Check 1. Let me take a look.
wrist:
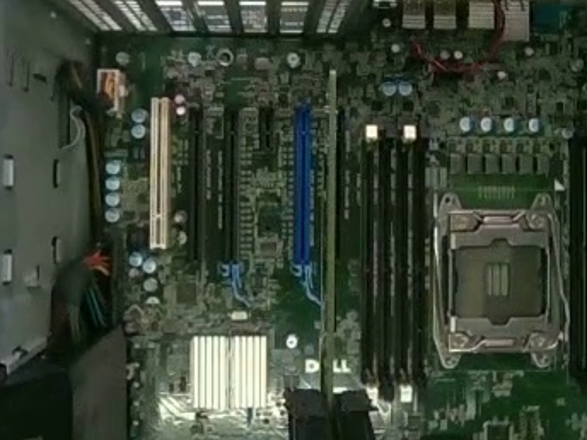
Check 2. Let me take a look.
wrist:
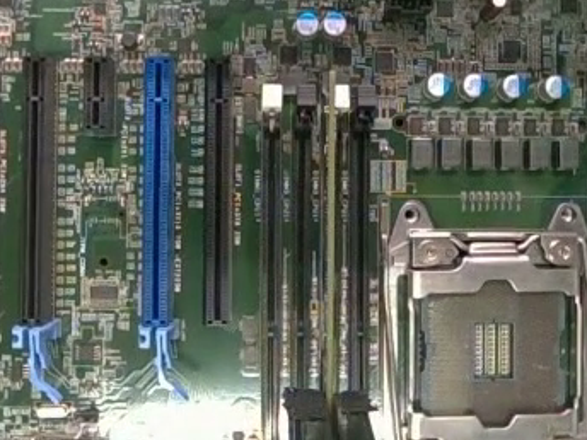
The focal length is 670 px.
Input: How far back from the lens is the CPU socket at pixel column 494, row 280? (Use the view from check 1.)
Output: Estimated at 399 mm.
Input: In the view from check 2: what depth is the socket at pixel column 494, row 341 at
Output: Roughly 239 mm.
